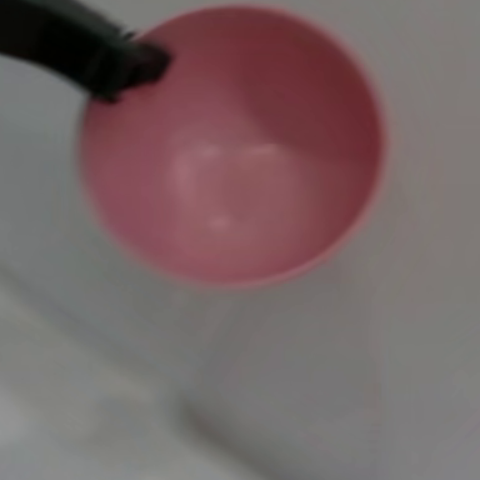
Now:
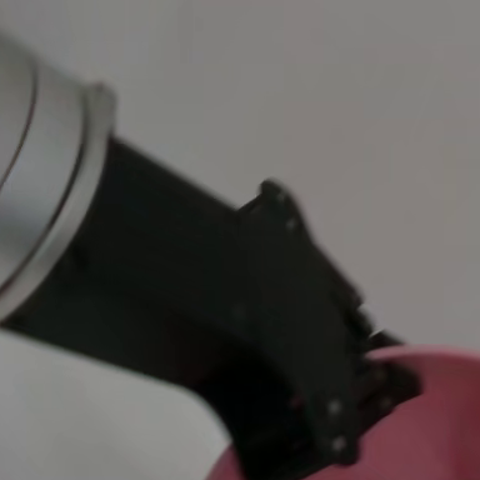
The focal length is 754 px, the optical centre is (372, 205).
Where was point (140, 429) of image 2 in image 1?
[26, 434]
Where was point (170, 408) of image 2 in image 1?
[54, 410]
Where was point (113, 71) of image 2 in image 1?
out of view
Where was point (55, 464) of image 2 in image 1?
out of view
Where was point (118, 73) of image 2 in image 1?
out of view
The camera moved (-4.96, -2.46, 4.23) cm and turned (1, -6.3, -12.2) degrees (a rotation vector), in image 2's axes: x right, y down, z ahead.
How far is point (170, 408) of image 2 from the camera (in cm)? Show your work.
Same point in image 1: (54, 410)
Lens distortion: too large to triangulate
Estimated depth ≈ 47.5 cm
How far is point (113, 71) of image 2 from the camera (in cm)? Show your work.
Same point in image 1: out of view, so can't triangulate
Estimated depth ≈ 58.3 cm
